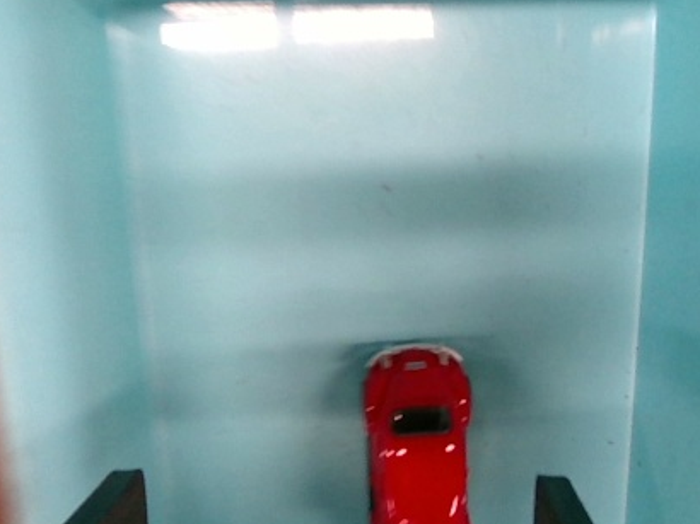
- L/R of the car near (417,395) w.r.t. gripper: right
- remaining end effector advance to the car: 104mm
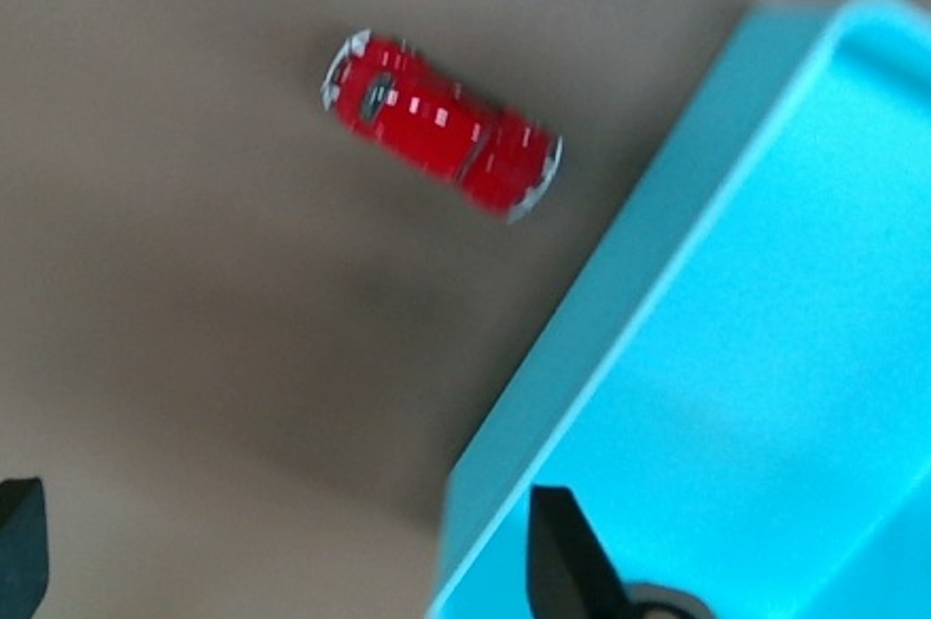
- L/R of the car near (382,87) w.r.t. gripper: right
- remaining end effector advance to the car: 222mm
